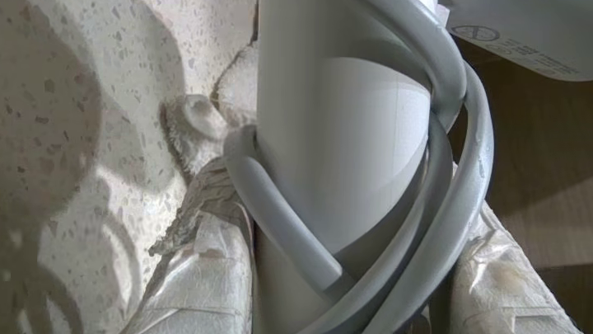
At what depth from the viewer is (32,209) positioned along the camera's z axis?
0.189m

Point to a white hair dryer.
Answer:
(336,147)

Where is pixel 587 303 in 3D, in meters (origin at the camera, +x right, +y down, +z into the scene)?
(0.161, 0.076, 0.290)

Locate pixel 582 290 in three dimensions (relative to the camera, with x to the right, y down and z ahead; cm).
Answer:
(15.5, 6.7, 28.4)

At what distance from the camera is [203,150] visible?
0.282 m

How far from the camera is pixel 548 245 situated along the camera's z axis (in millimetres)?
284

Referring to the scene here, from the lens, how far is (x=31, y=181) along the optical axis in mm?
189

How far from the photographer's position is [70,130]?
21.3 centimetres

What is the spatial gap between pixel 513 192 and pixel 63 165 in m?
0.243

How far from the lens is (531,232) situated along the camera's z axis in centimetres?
29.2

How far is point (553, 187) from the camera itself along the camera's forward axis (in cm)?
30.2

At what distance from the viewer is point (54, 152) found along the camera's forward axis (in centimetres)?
20.2

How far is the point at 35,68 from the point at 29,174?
0.040m

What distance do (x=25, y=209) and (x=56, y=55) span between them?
63mm
